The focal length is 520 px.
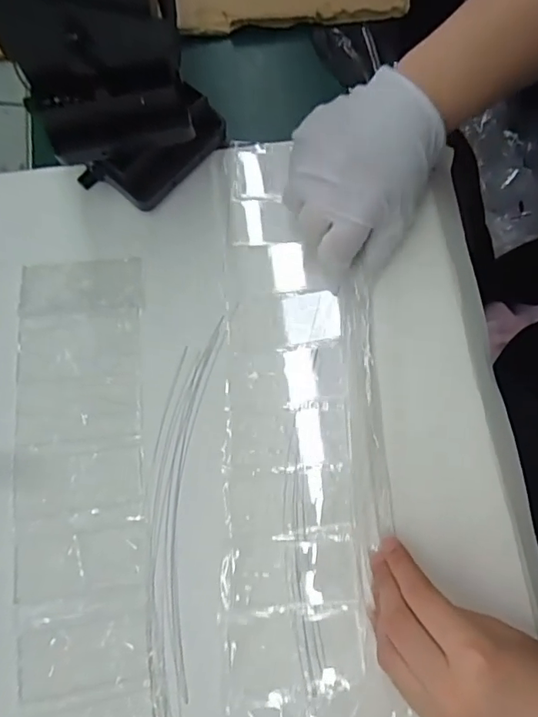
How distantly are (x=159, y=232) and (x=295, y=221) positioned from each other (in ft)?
0.343

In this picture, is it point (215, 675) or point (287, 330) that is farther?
point (287, 330)

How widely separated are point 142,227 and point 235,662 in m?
0.307

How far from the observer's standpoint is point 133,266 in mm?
410

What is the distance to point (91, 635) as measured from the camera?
1.062ft

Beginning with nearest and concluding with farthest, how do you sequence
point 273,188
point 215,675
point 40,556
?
point 215,675 < point 40,556 < point 273,188

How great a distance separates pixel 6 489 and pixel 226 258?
21.5cm

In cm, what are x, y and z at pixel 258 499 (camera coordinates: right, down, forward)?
(-0.5, 9.3, 33.8)

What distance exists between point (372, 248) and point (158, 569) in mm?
253

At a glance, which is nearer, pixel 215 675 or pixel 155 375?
pixel 215 675

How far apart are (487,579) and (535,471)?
11.1cm

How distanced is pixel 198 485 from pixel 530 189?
1.990ft

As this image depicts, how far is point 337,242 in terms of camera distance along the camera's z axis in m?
0.359

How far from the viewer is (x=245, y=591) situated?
31.7 cm

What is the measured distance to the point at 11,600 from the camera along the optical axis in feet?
1.107

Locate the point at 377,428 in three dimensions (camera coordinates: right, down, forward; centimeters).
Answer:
(7.3, 4.8, 33.7)

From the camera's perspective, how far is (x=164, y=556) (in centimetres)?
33.3

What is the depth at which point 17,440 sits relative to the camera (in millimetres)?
373

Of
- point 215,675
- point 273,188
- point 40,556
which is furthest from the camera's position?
point 273,188

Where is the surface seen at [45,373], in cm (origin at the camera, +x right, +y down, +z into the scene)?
(-14.8, 1.4, 38.7)

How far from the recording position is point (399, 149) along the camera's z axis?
1.155 ft

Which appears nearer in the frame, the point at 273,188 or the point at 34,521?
the point at 34,521

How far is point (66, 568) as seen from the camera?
343 millimetres
